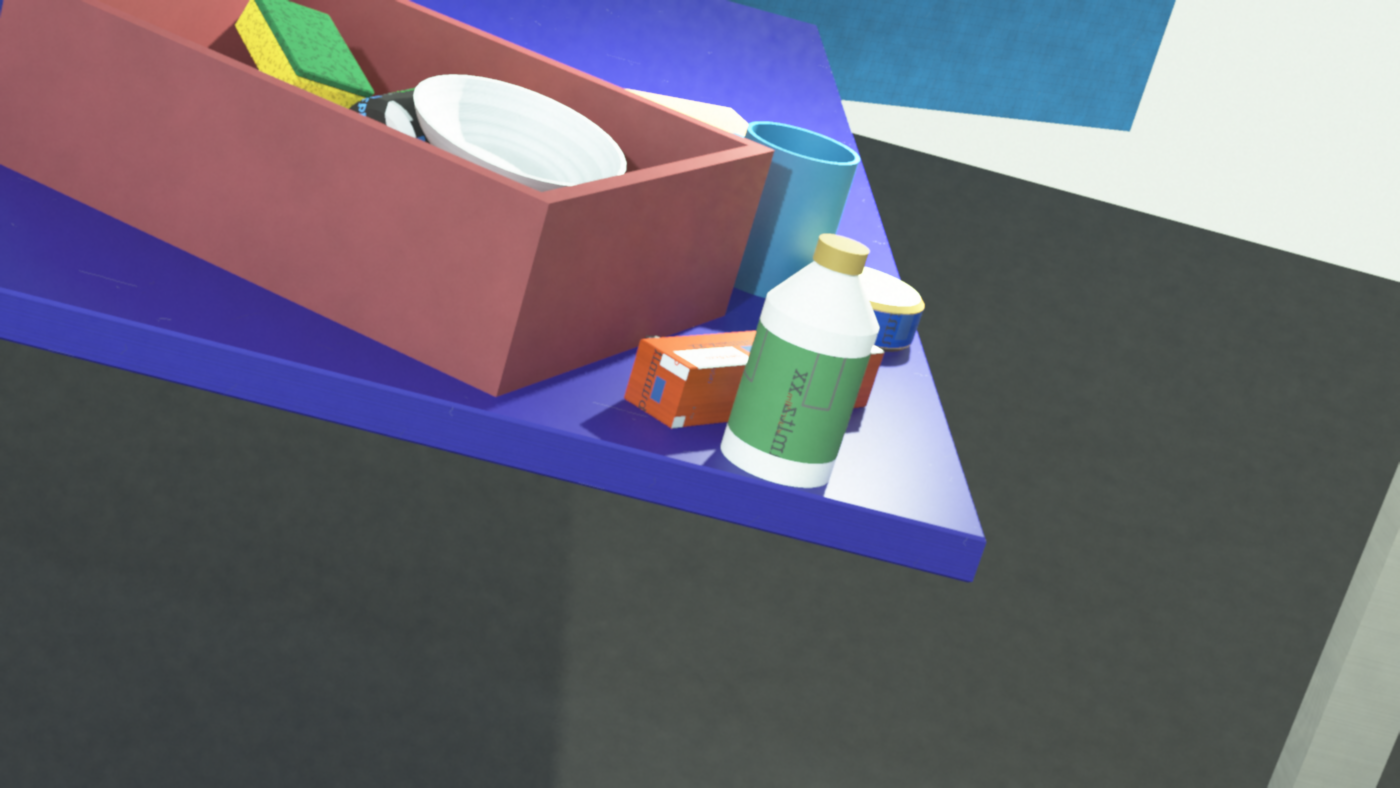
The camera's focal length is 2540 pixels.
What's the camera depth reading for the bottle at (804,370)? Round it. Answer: Approximately 1.4 m
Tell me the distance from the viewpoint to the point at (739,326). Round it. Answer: Approximately 1.7 m
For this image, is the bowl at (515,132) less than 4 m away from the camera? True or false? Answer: True
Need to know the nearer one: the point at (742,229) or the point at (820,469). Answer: The point at (820,469)
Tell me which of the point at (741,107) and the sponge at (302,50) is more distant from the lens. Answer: The point at (741,107)
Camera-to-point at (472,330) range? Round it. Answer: Approximately 1.5 m
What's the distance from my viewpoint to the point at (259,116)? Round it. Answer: Approximately 1.5 m
